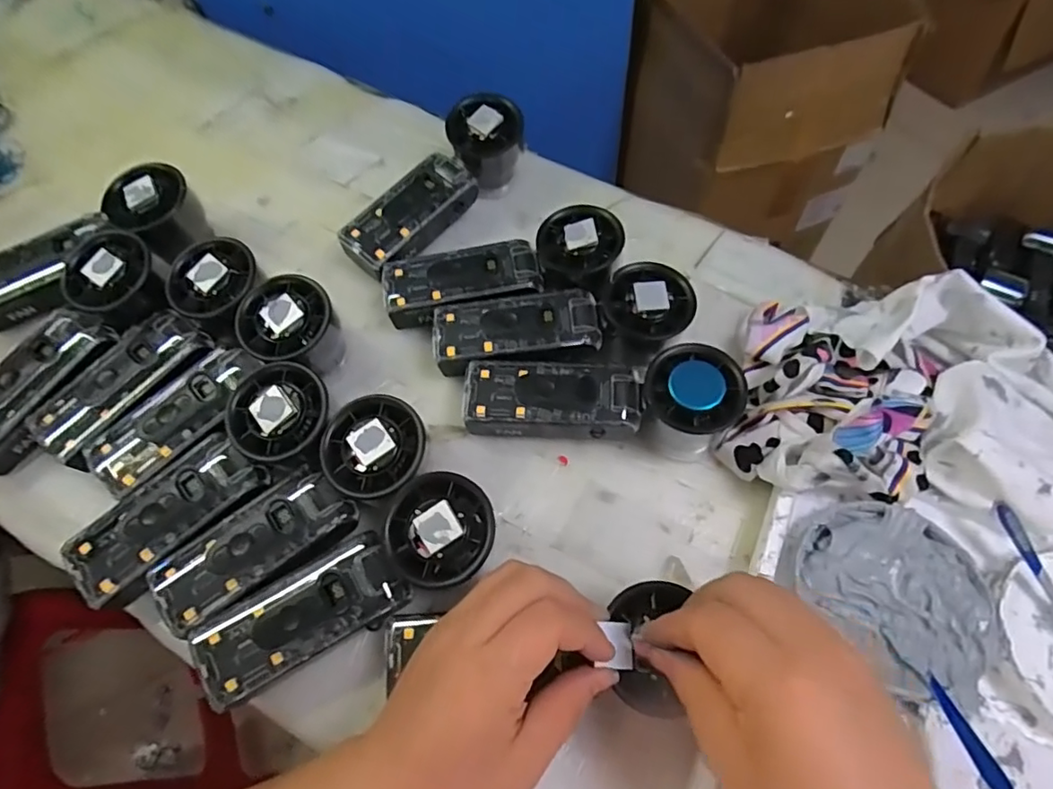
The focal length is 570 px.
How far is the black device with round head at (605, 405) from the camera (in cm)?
36.1
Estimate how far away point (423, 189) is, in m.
0.406
